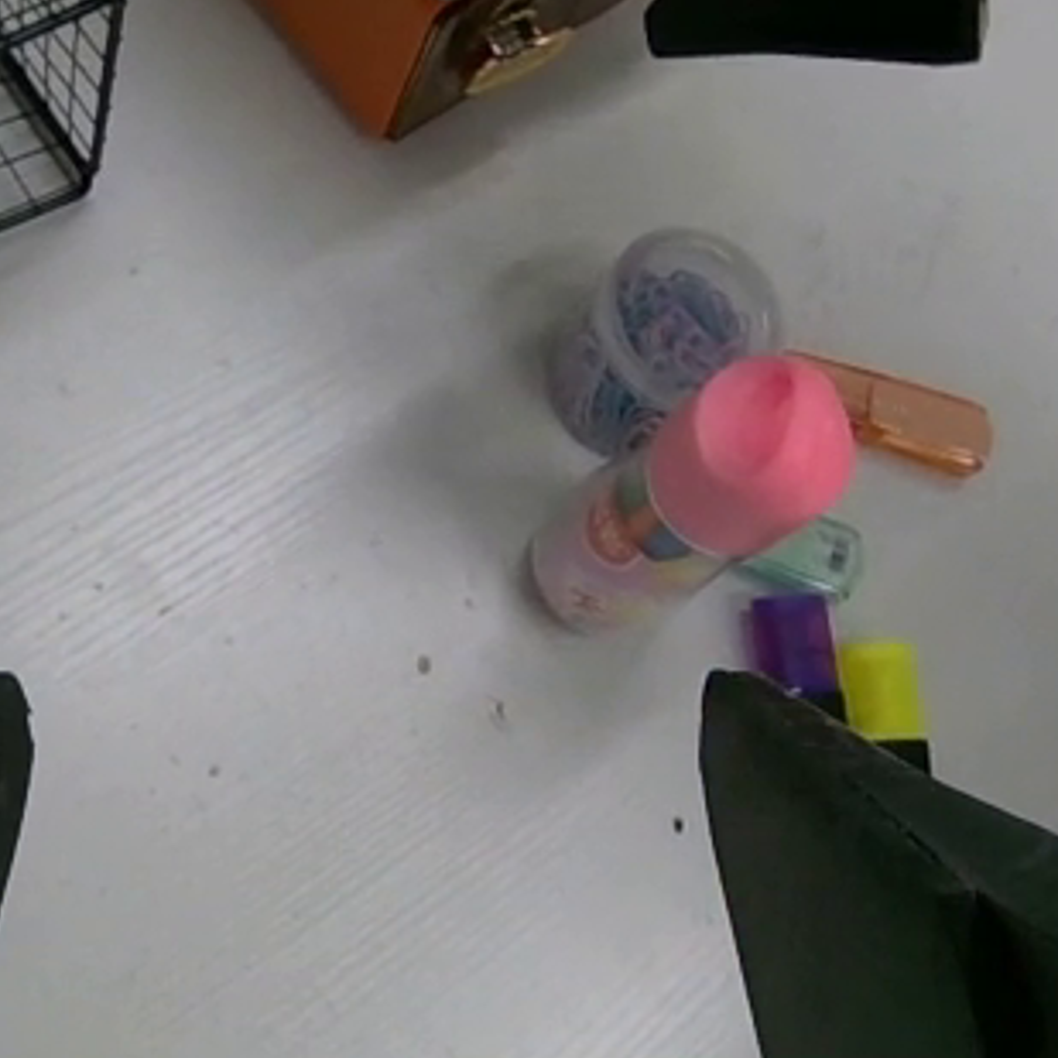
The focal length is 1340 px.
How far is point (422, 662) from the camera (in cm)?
40.6
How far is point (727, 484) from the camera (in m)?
0.307
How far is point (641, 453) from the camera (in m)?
0.344
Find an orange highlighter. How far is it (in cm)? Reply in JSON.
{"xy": [933, 429], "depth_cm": 46.4}
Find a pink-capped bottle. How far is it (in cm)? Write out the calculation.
Position in the image: (751, 463)
Opposite edges: (653, 441), (733, 560)
Size in pixels = √((733 − 653)² + (560 − 441)²) = 143 px
Actual size ≈ 3.5 cm
Distance = focal length × actual size / size in pixels = 1340 × 3.5 / 143 = 32.8 cm
